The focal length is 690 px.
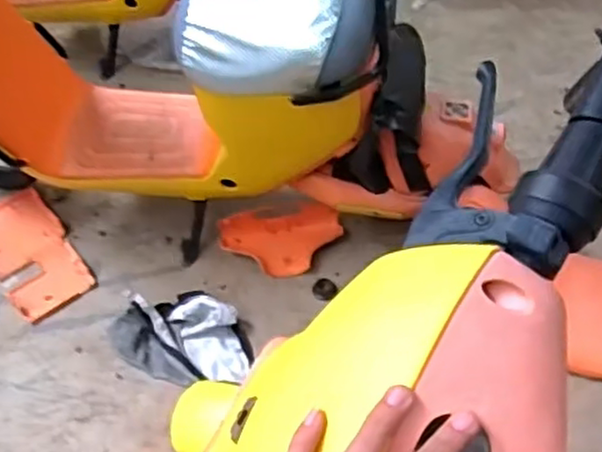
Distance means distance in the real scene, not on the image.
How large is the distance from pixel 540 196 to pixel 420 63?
1.03m

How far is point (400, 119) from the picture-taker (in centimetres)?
132.0

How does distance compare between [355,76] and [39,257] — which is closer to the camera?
[355,76]

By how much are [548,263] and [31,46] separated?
1.37m

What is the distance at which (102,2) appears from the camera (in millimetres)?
2005

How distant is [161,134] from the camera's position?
5.213 feet

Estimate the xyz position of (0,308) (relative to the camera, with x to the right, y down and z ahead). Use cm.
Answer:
(-71.1, 19.4, 161.5)

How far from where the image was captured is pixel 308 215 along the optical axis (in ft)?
5.53

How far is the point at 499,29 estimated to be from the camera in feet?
7.28

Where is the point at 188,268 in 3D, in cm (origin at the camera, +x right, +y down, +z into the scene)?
(-27.5, 10.4, 168.5)

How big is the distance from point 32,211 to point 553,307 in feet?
5.41

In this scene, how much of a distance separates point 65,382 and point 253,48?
824 mm

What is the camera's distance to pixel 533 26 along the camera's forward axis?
2279mm

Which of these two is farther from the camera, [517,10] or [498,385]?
[517,10]

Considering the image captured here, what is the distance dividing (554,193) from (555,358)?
0.09 meters

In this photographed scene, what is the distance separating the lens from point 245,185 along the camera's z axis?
152.6 cm

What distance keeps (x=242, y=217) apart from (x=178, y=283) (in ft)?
0.73

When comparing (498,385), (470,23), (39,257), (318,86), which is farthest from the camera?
(470,23)

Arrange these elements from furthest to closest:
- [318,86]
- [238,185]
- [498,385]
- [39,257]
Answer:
1. [39,257]
2. [238,185]
3. [318,86]
4. [498,385]

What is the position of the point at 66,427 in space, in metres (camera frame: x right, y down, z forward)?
(-0.482, 0.414, 1.403)

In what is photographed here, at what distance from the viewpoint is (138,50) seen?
2.15 metres

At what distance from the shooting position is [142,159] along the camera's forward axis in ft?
5.20
